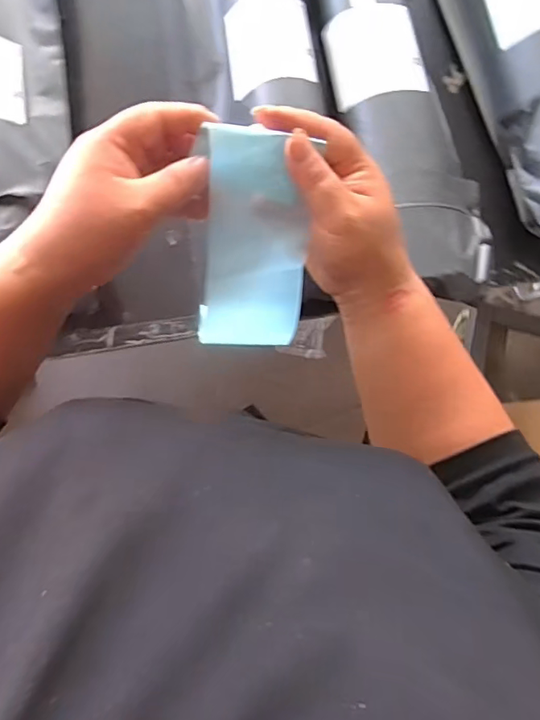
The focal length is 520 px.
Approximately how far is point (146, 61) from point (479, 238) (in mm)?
443

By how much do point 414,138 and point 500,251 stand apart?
0.178 m

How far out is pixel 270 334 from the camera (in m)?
0.420

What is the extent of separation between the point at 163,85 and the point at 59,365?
3.183 ft

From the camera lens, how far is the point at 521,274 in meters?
0.563

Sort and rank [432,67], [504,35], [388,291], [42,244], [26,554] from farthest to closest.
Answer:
[432,67], [504,35], [388,291], [42,244], [26,554]

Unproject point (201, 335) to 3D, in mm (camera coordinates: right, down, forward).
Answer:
(-56, -23, 424)

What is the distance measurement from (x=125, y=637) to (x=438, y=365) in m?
0.232

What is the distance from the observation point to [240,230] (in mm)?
336

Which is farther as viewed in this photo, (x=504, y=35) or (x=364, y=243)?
(x=504, y=35)

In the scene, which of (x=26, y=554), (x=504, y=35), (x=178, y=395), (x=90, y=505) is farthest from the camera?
(x=178, y=395)

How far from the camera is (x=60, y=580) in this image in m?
0.203

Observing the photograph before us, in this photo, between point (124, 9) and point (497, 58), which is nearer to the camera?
point (497, 58)

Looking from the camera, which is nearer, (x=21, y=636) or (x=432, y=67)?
(x=21, y=636)

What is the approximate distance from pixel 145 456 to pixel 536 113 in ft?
1.709

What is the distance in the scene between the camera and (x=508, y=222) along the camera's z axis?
0.567 meters

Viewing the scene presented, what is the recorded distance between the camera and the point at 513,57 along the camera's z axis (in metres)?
0.529

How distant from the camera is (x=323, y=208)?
305 millimetres

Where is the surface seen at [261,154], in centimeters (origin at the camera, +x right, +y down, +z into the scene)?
(-0.5, -12.9, 30.6)

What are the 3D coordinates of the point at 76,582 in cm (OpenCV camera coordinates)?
(-7.2, 8.0, 20.3)

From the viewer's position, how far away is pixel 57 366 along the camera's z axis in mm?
1377

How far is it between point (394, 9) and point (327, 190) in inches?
13.51

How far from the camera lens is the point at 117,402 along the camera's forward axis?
311mm
